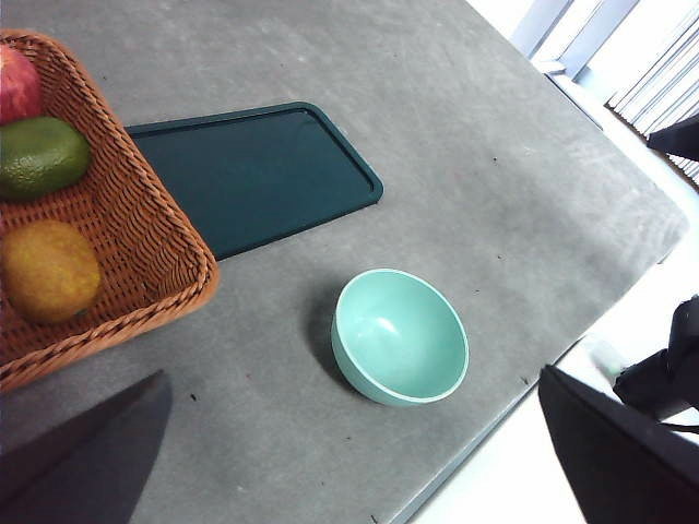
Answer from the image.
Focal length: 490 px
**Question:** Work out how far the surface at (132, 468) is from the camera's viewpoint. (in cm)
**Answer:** 10.5 cm

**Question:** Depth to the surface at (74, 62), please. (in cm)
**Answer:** 41.6 cm

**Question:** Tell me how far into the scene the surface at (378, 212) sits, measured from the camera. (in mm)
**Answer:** 558 mm

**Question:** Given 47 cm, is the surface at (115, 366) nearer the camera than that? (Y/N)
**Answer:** Y

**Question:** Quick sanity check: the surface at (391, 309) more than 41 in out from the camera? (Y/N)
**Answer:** N

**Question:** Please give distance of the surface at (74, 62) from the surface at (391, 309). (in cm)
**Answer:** 34.2 cm

